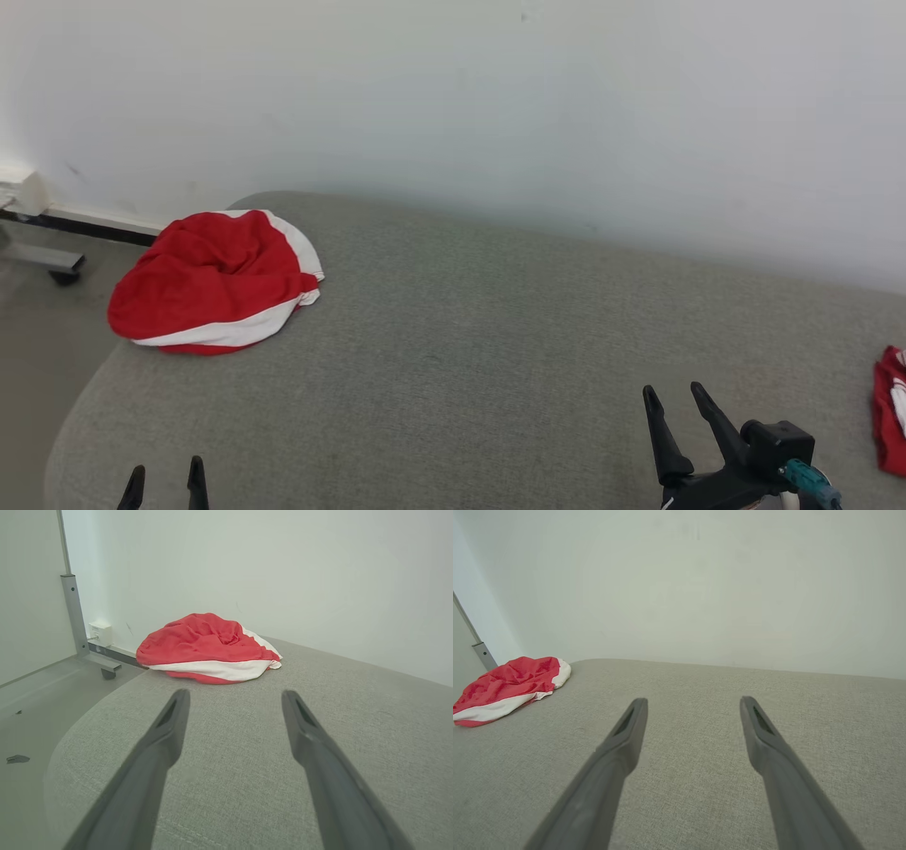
please estimate depth for the spot at (575, 623)
(in cm)
88.7 cm
Report the depth value at the garment at (505, 689). (in cm)
48.8 cm
What's the camera's distance to the spot at (675, 830), in cm?
19.0 cm
From the camera's viewpoint, is the spot at (806, 636) closer in than the spot at (721, 738)? Yes or no?
no
closer to camera: the spot at (635, 561) or the spot at (459, 809)?
the spot at (459, 809)
Estimate how far from the lens the spot at (832, 522) is. (in cm)
42.8 cm
